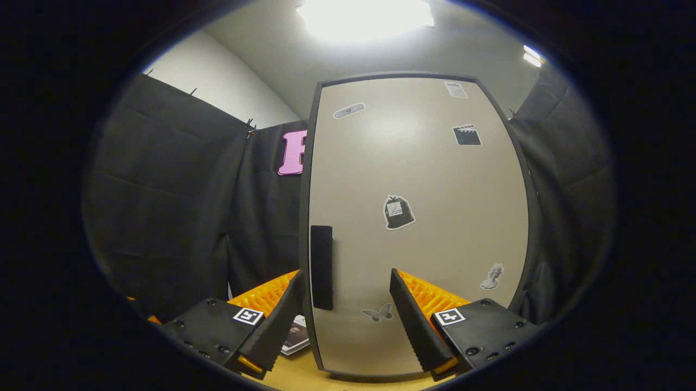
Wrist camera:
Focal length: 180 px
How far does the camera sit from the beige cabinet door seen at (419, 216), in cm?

20.2

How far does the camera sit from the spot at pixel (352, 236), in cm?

21.7

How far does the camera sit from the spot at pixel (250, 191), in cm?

92.9

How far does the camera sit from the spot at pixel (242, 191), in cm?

92.5

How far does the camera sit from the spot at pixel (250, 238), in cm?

84.6

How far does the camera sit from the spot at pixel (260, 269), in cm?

80.2

